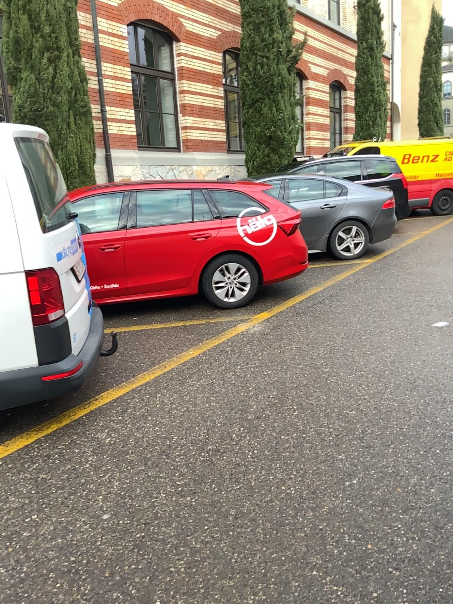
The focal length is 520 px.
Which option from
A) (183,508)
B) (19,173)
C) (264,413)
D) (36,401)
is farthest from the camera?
(36,401)

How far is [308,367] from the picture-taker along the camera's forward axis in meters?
4.08

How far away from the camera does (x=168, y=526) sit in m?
2.34

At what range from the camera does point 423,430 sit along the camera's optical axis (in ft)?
9.88

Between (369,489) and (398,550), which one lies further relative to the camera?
(369,489)

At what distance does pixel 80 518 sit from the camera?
95.8 inches

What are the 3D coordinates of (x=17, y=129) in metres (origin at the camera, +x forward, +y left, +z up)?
(2.95, 1.19, 0.98)

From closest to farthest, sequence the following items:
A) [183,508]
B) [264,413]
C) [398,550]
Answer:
[398,550] < [183,508] < [264,413]

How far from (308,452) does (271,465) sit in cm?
23

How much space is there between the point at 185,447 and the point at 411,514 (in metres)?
1.25

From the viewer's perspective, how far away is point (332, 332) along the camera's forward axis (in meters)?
4.86

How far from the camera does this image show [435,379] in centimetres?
368

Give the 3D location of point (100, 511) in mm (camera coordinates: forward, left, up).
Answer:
(2476, 599, -994)

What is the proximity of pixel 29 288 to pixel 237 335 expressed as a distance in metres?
2.36

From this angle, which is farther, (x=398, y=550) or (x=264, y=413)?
(x=264, y=413)

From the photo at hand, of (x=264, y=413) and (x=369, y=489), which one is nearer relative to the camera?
(x=369, y=489)

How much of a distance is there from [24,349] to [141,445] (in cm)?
87

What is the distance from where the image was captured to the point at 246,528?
2.29m

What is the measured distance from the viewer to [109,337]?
4.98m

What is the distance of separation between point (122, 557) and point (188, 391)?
164 centimetres

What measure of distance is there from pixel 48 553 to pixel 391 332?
346 cm

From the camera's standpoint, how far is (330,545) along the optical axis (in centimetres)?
216

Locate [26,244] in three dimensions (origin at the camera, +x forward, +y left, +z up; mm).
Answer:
(2898, 1112, 320)
